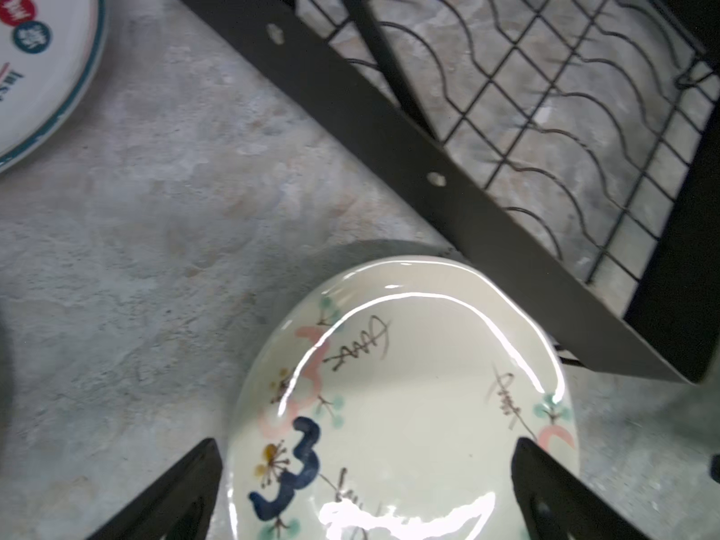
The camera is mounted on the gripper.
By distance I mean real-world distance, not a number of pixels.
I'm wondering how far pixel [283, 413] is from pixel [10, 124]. They're about 19.1 centimetres apart.
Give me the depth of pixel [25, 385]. 14.9 centimetres, roughly.
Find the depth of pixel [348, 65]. That's 12.6 centimetres.
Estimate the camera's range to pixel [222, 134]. The camera is 18.5 centimetres from pixel [222, 134].
